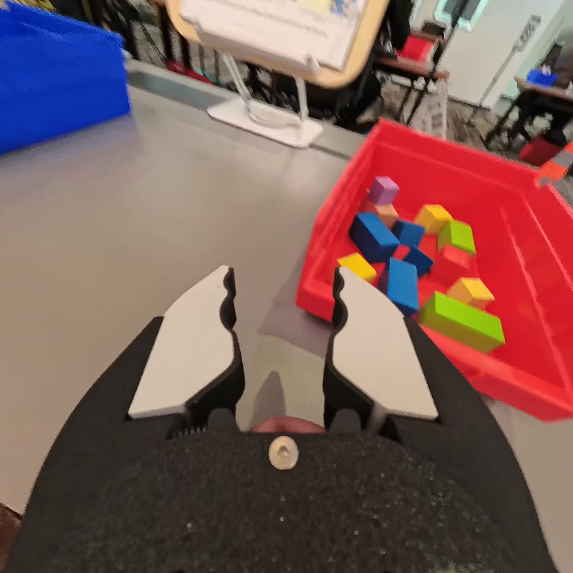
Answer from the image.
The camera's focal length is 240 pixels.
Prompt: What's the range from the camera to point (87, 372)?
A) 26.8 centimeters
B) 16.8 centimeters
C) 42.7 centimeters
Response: B) 16.8 centimeters

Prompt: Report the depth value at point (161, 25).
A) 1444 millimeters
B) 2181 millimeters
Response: B) 2181 millimeters

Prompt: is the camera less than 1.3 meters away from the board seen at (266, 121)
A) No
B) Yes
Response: B) Yes

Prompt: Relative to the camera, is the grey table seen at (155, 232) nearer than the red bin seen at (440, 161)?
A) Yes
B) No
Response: A) Yes

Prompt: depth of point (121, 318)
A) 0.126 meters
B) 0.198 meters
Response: B) 0.198 meters

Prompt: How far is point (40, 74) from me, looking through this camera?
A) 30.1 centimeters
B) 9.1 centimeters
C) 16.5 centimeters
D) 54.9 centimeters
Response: A) 30.1 centimeters

